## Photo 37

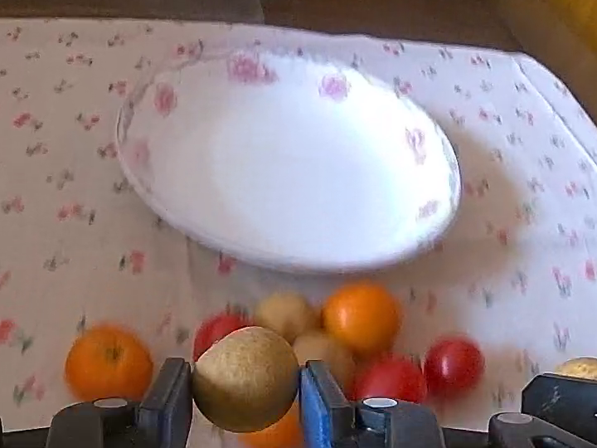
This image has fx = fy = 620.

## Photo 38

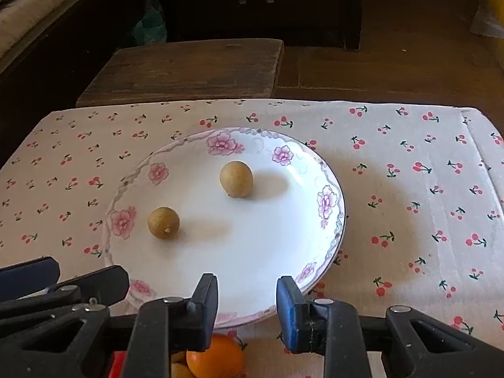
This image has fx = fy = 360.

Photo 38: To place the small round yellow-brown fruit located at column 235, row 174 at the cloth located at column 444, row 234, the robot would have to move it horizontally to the right in the image.
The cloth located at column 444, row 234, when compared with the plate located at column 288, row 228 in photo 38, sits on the right.
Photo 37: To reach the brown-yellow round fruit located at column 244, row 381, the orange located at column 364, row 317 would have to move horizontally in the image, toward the left.
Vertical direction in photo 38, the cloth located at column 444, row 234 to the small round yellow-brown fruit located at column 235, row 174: up.
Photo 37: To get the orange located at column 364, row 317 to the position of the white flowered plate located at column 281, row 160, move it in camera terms 30 mm to the left, 77 mm up and 96 mm forward.
